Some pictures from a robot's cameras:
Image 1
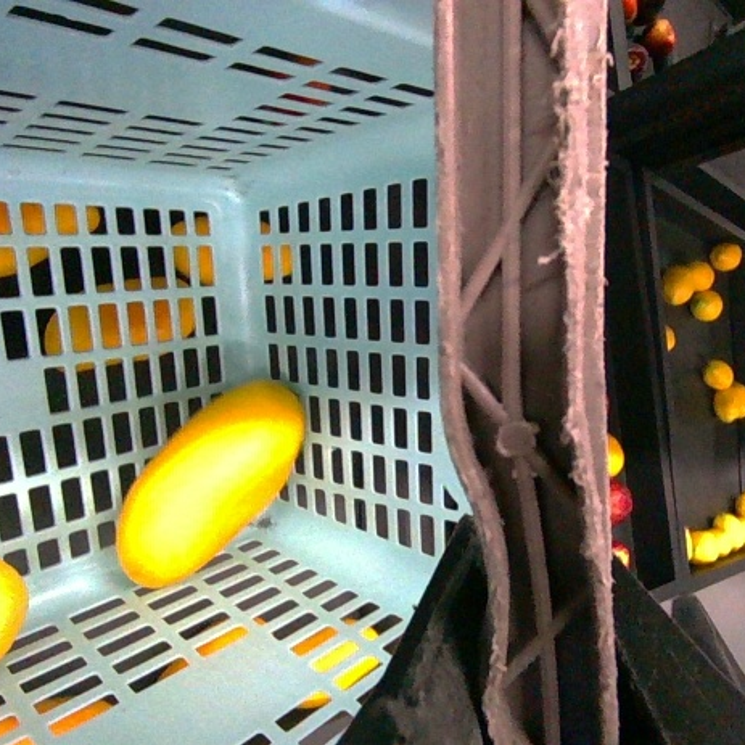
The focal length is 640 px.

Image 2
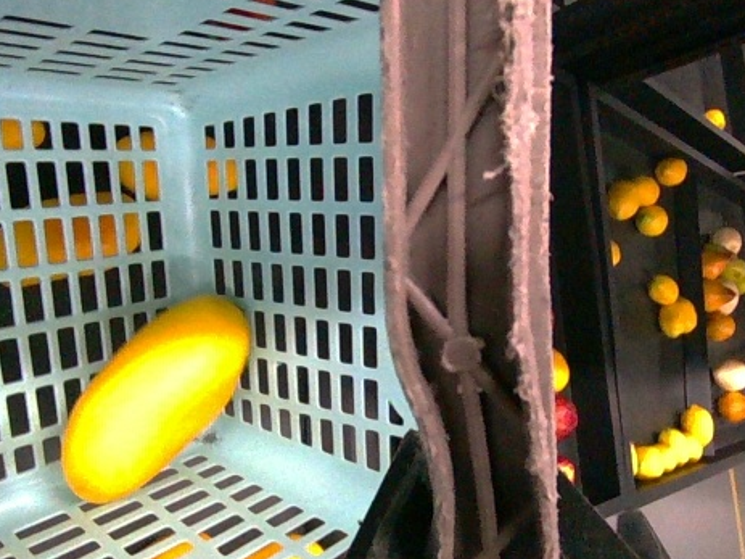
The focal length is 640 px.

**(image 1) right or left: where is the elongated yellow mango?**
left

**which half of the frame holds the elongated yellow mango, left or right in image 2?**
left

